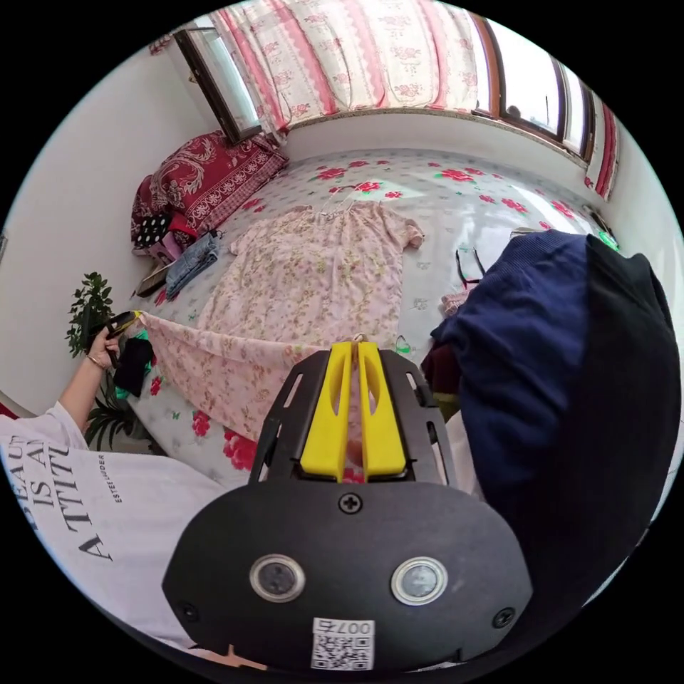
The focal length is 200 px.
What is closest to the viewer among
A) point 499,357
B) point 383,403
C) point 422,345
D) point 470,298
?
point 383,403

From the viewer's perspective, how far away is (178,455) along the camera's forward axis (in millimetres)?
427

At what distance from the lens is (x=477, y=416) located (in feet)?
0.579

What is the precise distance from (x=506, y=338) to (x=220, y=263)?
1.042 metres

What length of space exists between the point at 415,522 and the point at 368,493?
0.015m

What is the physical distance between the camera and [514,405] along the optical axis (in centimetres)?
14.0

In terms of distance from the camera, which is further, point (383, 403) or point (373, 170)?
point (373, 170)

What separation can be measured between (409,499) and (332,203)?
1.054m

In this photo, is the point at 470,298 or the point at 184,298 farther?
the point at 184,298

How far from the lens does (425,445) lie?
0.201ft

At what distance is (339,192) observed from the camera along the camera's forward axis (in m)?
0.849

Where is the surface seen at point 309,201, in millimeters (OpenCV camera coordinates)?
(-169, -759, 864)

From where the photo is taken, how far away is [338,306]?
51.8 cm

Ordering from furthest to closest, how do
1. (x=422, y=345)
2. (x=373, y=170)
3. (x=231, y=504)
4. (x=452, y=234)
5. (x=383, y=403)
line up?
1. (x=373, y=170)
2. (x=452, y=234)
3. (x=422, y=345)
4. (x=383, y=403)
5. (x=231, y=504)

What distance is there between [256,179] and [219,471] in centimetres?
179.3

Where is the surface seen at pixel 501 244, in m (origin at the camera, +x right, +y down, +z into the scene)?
(0.564, -0.367, 0.514)

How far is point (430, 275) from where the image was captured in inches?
20.18

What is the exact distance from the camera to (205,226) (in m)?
0.932

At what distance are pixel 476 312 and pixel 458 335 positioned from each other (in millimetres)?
48

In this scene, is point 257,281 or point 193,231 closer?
point 257,281

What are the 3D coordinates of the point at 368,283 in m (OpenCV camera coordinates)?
(0.073, -0.179, 0.531)

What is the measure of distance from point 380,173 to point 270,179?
3.051ft

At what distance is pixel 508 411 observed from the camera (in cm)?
14.5
